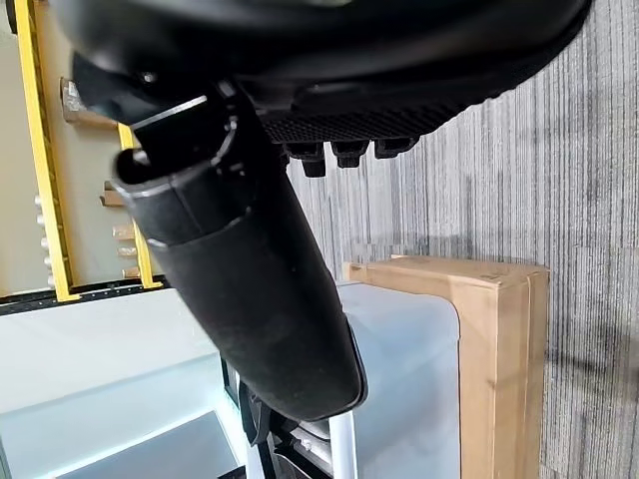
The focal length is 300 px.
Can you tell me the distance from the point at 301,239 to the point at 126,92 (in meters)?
0.04

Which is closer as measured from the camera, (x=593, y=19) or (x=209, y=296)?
(x=209, y=296)

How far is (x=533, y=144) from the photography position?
1.833ft

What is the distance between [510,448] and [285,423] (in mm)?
386

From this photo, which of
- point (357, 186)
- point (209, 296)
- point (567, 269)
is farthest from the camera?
point (357, 186)

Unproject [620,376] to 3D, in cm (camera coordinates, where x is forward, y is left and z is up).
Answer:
(47.6, -48.2, -20.5)

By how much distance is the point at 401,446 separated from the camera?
0.42m

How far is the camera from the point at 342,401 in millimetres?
88

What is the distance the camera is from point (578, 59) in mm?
490

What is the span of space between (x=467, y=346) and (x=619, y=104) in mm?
440

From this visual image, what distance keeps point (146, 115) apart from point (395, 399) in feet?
1.48

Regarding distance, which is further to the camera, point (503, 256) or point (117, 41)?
point (503, 256)

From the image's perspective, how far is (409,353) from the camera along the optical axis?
17.38 inches

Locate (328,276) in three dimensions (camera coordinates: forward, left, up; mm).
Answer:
(83, -3, -8)

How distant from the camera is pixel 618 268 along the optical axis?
471mm

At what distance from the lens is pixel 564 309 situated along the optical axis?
1.762 ft

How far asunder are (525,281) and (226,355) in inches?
22.77

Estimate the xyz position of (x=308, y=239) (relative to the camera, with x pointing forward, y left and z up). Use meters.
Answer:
(0.074, 0.003, 0.002)

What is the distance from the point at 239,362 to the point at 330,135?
0.203ft

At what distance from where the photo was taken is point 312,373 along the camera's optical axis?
0.08 m

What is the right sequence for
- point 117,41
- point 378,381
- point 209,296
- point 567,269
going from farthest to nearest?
point 567,269, point 378,381, point 209,296, point 117,41

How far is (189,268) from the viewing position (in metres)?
0.06
